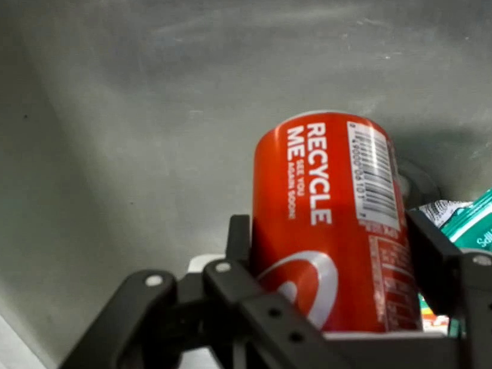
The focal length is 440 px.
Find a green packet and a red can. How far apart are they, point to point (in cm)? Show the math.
Green packet: pixel (471, 222), depth ≈ 25.9 cm
Red can: pixel (330, 246), depth ≈ 13.2 cm
Gap in the image plane ≈ 10.8 cm
Depth gap = 25.9 - 13.2 = 12.7 cm
Total distance = sqrt(gap in the image plane^2 + depth gap^2) = sqrt(10.8^2 + 12.7^2) = 16.7 cm
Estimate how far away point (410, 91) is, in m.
0.248
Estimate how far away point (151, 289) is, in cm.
11.2
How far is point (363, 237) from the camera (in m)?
0.134
